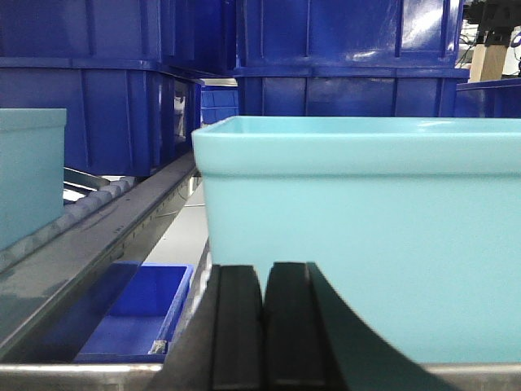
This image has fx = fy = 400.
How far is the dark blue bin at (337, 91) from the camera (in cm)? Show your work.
True size ~ 34.7 cm
Edge pixels: (238, 91), (455, 92)
Apparent size = sqrt((455 - 238)**2 + (92 - 91)**2) = 217 px
Depth = focal length * true size / apparent size = 400 * 34.7 / 217 = 64.0 cm
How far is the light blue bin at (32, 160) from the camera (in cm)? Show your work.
True size ~ 10.5 cm
Edge pixels: (32, 109), (32, 231)
Apparent size = 231 - 109 = 122 px
Depth = focal length * true size / apparent size = 400 * 10.5 / 122 = 34.4 cm
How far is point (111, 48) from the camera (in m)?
0.574
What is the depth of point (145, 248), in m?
0.413
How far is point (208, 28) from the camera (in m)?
0.829
